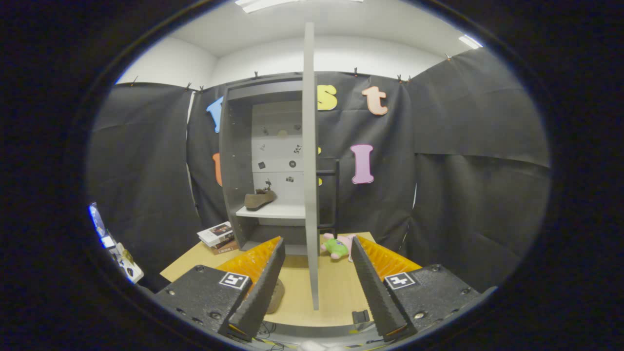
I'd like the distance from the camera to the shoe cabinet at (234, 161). About 227 mm from the camera.
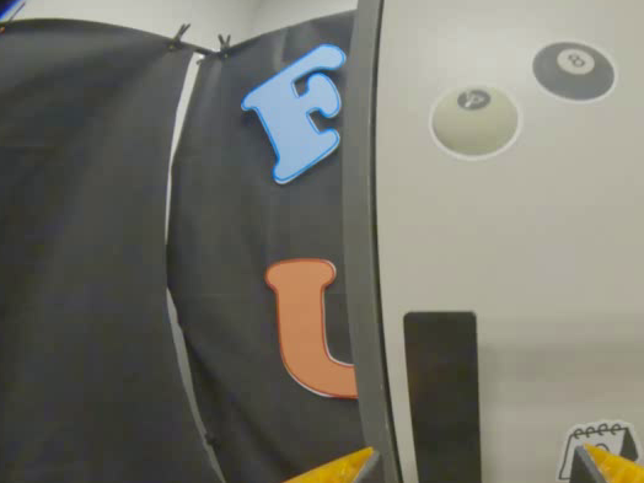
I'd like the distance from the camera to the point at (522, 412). About 156 mm from the camera.
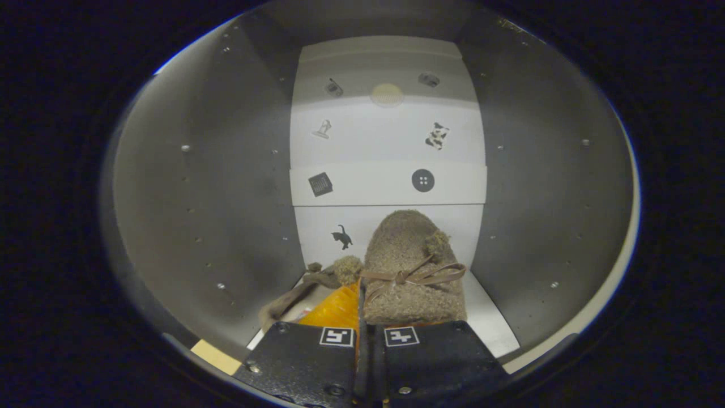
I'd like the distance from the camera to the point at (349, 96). About 272 mm from the camera.
